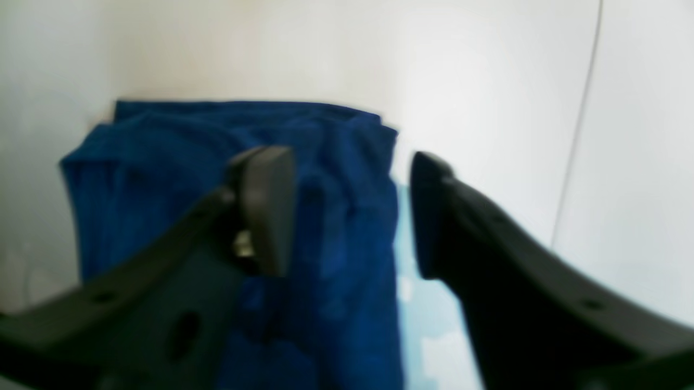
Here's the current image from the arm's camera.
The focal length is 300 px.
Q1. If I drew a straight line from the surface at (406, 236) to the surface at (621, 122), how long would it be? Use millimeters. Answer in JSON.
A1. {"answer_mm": 139}

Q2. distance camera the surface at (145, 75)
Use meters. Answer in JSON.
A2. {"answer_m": 0.220}

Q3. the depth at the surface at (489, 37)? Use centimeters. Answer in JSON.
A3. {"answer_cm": 17.4}

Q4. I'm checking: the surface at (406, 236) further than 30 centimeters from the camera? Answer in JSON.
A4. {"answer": false}

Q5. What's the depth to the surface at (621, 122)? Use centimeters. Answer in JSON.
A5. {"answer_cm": 16.8}

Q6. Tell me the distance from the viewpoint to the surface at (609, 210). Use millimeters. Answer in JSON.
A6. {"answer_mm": 175}

